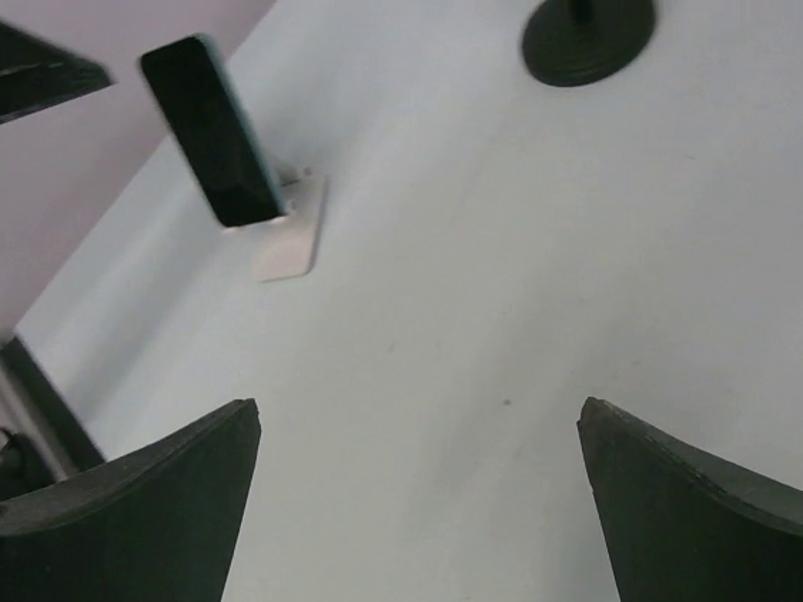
### Figure out whether the black stand near (579, 42) lies left or right of the hand.
1. right
2. left
1

### Exercise: find the lateral displacement from the fingertips to the phone near (186, 77).
1. 17.8 centimetres right
2. 17.8 centimetres left
2

### Determine the axial distance between the fingertips and the phone near (186, 77).
1. 34.1 centimetres
2. 20.0 centimetres
1

